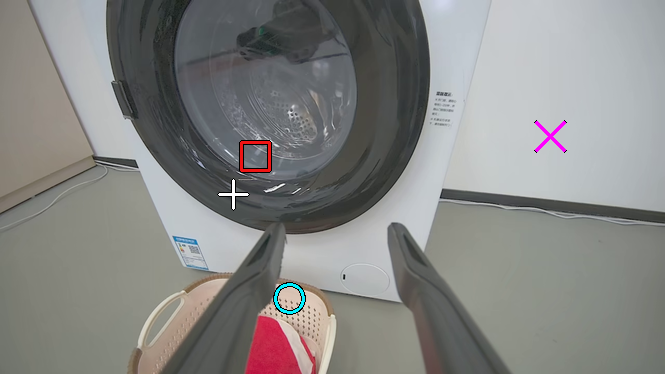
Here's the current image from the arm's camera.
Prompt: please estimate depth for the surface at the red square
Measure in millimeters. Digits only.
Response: 470

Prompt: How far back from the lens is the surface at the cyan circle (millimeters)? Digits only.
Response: 498

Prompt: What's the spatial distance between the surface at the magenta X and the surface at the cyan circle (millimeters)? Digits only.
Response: 867

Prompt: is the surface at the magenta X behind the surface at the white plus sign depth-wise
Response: yep

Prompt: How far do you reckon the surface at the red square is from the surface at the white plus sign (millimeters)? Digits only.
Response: 83

